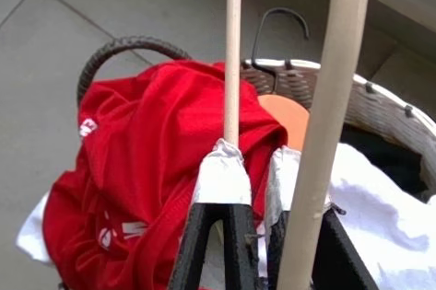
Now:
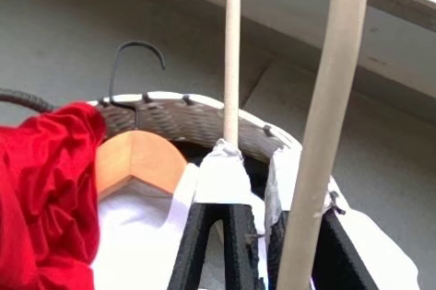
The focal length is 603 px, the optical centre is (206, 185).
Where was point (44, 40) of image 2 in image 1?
[170, 1]
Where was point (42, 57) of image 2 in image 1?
[167, 18]
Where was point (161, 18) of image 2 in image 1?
out of view
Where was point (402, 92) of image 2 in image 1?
out of view
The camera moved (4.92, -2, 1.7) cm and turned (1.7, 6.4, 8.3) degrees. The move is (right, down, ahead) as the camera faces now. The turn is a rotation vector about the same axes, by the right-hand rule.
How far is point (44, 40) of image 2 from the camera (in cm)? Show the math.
Match in image 1: (170, 1)
Lens distortion: small
With the camera's turn undone = (170, 1) rotated by (-1.7, -6.4, -8.3) degrees = (77, 30)
Disparity in x = 77 - 44 = 33 px
Pixels from centre = 77 - 206 = -129 px
Depth = (focal length * move right - pixels from centre * move ahead) / disparity = (603 * 4.92 - (-129) * 1.7) / 33 = (2966.76 - (-219.3)) / 33 = 3186.06 / 33 = 96.5 cm
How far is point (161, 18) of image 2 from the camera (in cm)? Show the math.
Match in image 1: out of view, so can't triangulate
Depth ≈ 92.3 cm
